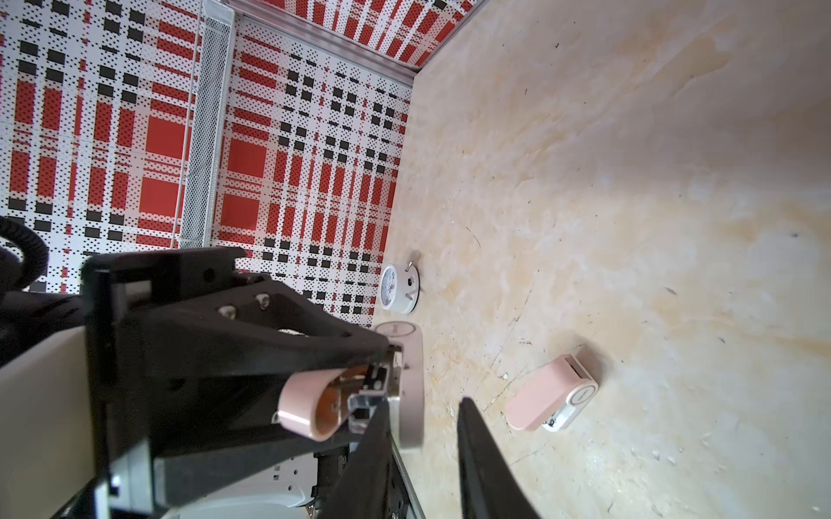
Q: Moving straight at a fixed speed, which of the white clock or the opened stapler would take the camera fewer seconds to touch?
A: the opened stapler
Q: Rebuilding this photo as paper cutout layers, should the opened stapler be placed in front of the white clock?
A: yes
